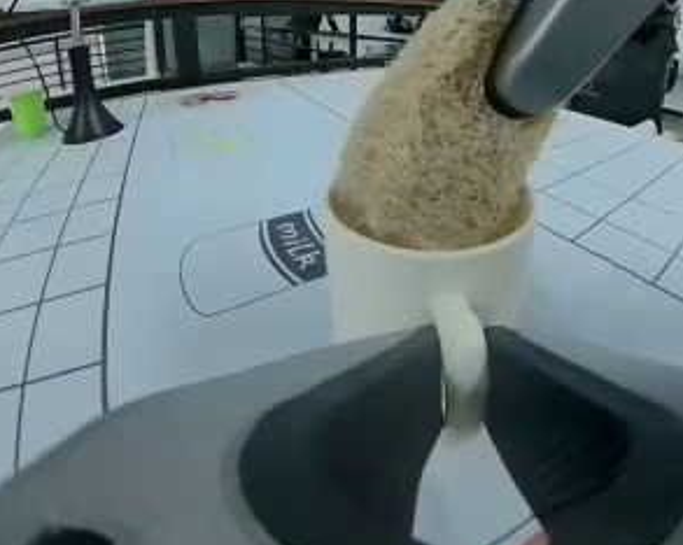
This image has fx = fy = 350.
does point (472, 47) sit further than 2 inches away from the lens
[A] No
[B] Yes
B
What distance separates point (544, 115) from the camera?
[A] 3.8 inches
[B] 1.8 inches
A
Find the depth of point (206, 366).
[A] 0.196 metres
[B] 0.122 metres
A
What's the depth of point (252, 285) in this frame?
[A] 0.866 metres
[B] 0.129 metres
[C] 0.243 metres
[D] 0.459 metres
C
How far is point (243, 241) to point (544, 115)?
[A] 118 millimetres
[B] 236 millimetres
B
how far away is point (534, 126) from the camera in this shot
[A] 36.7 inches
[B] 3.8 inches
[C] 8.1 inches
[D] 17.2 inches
B
